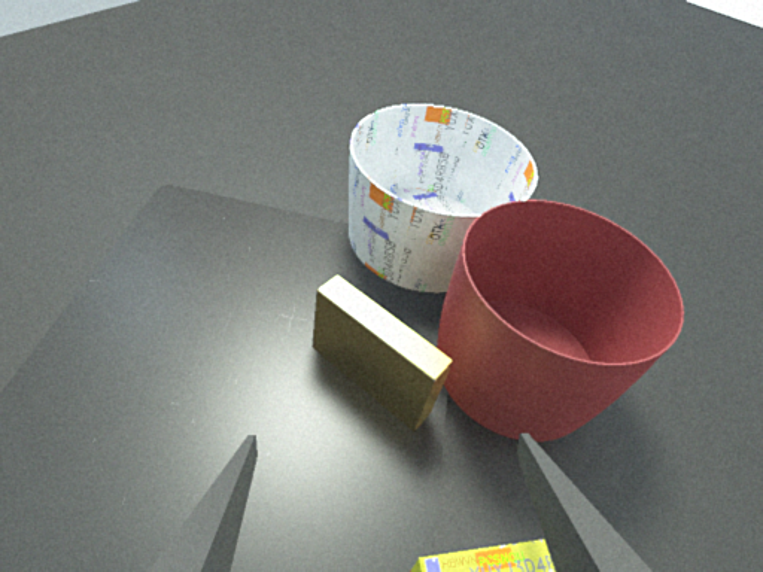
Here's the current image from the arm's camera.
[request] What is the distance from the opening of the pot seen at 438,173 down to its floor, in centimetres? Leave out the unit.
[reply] 8.5
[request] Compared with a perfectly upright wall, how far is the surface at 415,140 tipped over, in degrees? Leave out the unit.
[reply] 5
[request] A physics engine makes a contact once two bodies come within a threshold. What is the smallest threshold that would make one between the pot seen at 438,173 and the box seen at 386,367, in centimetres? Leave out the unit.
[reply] 6.7
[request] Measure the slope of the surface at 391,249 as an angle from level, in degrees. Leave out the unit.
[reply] 85
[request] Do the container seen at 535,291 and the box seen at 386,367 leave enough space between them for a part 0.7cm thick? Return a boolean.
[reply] True
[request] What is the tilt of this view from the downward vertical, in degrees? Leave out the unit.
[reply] 43
